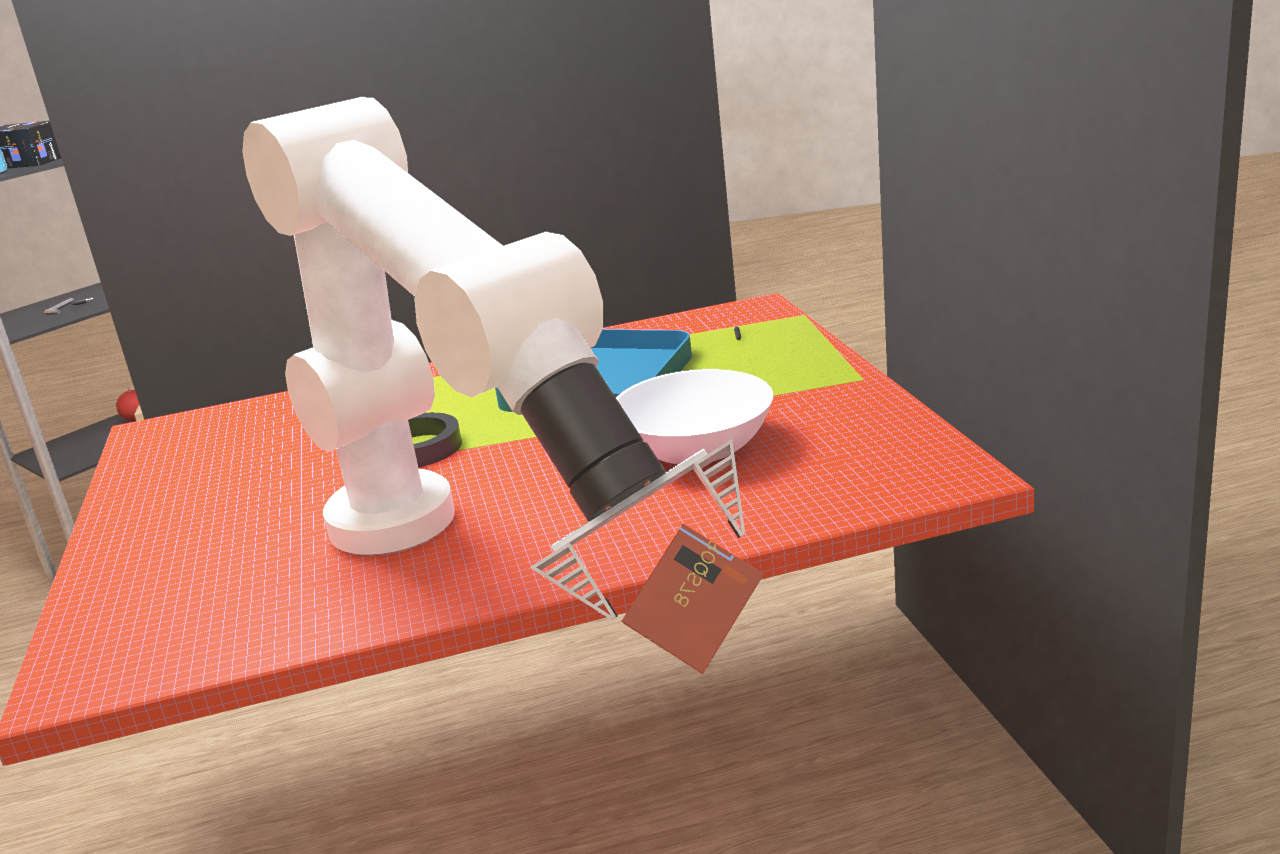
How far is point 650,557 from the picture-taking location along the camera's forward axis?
1.13 meters

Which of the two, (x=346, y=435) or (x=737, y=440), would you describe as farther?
(x=737, y=440)

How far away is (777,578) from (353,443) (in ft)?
3.89

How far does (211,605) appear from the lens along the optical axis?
114.9cm

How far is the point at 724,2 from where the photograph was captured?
13.684ft

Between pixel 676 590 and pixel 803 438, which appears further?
pixel 803 438

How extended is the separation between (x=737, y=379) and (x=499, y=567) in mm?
380

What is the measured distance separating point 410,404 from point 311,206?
0.763 ft

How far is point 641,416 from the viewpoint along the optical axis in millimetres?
1364

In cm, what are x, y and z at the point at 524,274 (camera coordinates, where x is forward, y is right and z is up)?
(89.5, -8.6, 11.4)

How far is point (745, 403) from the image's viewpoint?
53.43 inches

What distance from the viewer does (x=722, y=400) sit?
1.38 m

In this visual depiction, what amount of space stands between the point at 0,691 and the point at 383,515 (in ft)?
4.52

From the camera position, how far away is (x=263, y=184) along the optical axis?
106.0cm

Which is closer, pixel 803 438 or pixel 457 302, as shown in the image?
pixel 457 302

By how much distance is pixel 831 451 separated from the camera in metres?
1.29

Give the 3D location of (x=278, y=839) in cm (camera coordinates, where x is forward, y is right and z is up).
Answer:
(172.9, -52.0, -59.3)
